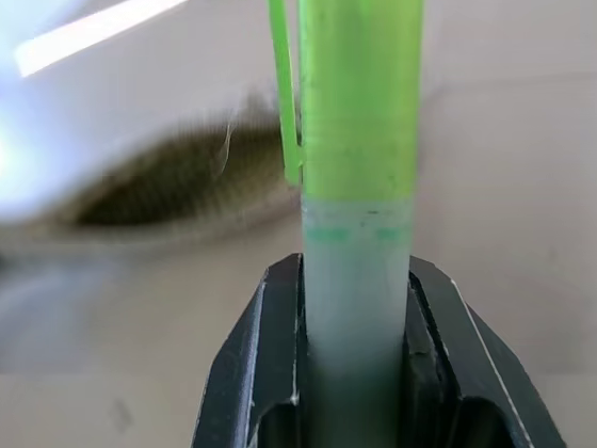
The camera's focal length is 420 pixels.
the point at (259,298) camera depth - 7.1 centimetres
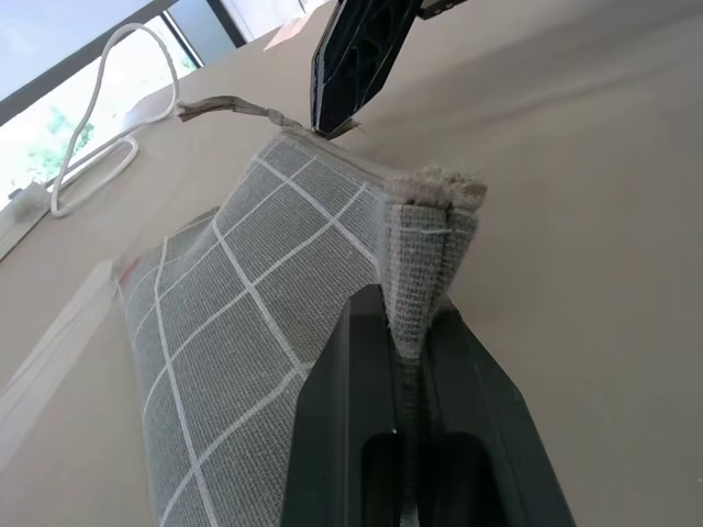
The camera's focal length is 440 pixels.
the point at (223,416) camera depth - 10.7 centimetres
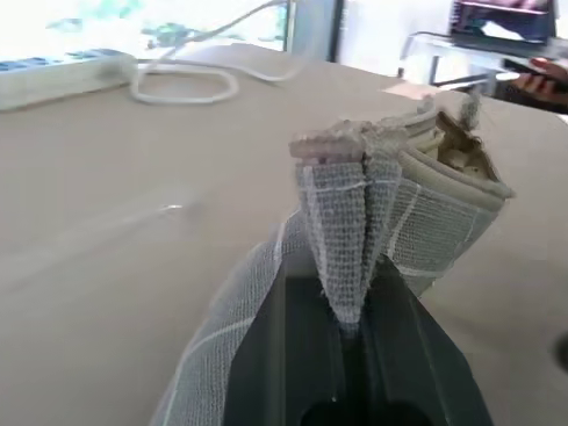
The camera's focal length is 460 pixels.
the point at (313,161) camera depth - 6.6 centimetres
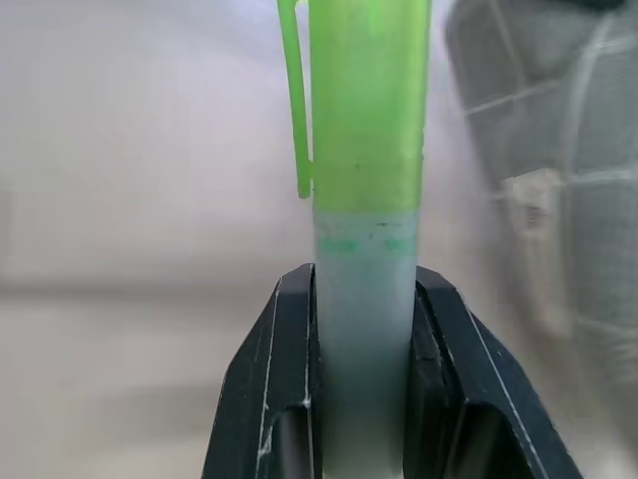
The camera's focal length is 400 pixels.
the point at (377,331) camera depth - 6.4 centimetres
